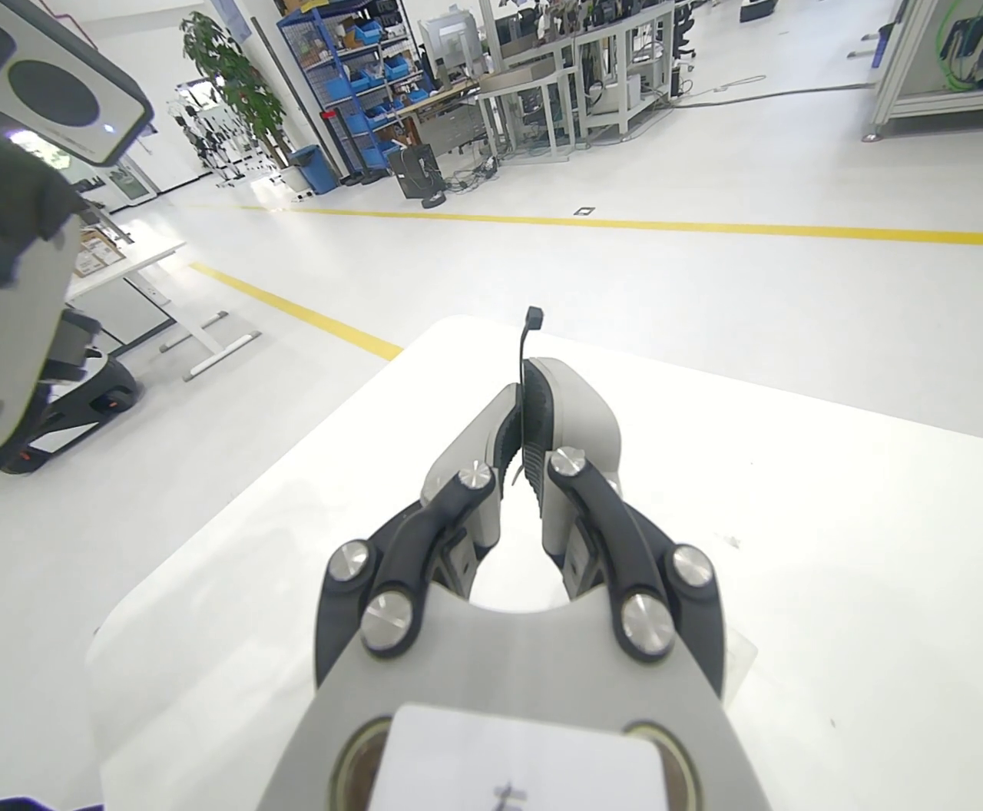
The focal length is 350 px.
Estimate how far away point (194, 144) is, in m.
5.253
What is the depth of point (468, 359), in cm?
54.2
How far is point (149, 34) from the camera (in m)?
4.521
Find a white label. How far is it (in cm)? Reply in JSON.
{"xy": [441, 759], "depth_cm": 4.5}
